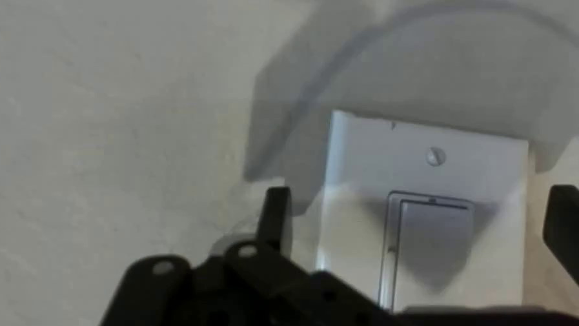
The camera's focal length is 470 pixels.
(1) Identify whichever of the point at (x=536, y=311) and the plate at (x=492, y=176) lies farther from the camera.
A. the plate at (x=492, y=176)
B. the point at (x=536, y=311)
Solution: A
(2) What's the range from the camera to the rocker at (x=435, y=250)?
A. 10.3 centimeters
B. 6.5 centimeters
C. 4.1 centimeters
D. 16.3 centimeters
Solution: D
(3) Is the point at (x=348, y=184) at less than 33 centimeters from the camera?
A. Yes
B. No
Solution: A
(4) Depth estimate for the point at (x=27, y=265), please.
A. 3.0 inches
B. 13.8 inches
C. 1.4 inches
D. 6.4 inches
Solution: D
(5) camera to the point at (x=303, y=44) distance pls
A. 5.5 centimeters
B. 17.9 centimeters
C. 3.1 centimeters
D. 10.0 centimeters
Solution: B
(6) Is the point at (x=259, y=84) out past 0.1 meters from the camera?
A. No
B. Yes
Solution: B
